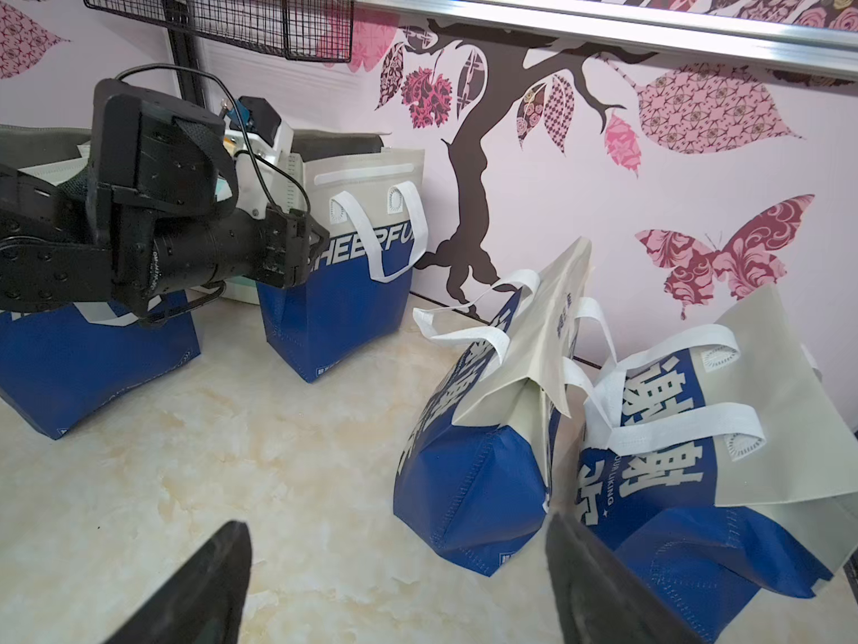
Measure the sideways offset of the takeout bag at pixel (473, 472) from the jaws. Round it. 6 cm right
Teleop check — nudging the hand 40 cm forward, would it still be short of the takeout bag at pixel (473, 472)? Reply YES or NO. NO
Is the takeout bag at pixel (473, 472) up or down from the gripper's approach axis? down
